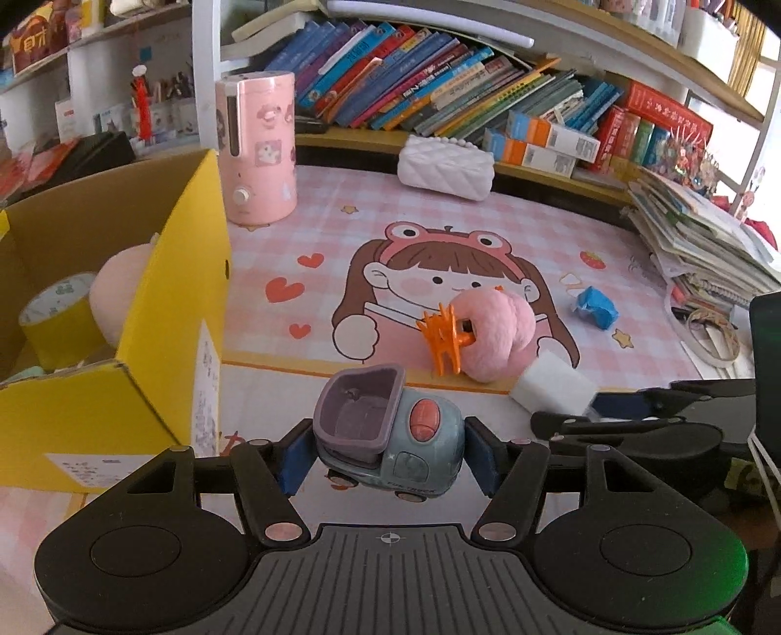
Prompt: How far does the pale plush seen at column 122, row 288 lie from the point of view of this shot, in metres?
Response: Around 0.179 m.

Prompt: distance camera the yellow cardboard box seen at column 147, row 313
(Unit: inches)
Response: About 4.6 in from the camera.

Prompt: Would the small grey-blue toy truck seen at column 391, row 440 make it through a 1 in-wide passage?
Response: Nope.

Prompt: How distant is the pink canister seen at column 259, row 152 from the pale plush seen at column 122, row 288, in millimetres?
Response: About 199 mm.

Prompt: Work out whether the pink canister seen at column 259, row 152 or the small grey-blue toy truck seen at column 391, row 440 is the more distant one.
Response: The pink canister, I'd say.

